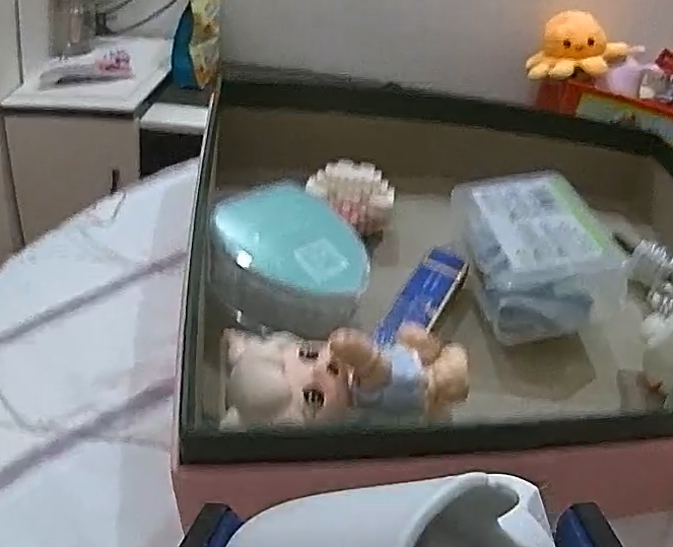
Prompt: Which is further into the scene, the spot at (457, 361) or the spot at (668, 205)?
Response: spot at (668, 205)

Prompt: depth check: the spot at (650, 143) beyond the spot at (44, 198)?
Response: No

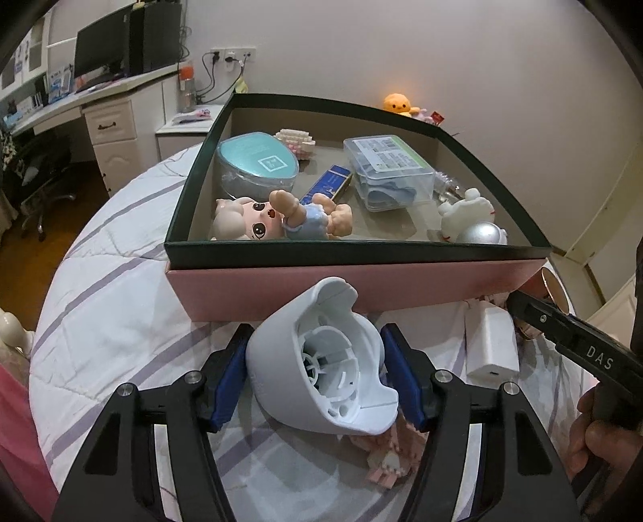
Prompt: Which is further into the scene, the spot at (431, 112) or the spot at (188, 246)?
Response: spot at (431, 112)

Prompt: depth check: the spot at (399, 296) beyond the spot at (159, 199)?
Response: No

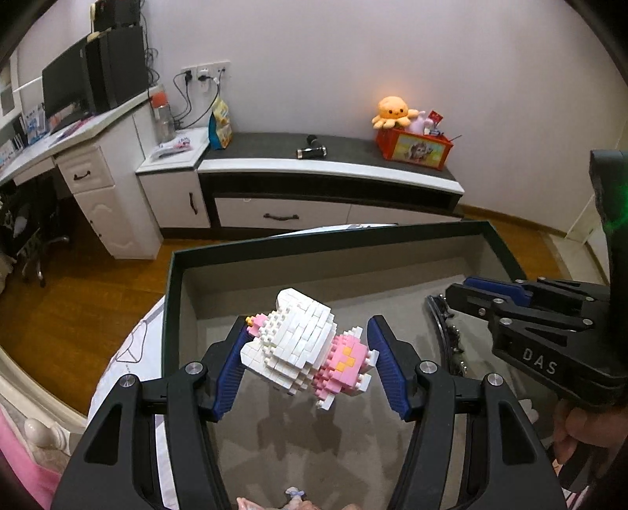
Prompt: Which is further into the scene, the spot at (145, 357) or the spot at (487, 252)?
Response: spot at (487, 252)

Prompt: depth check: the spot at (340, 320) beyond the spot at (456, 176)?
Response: No

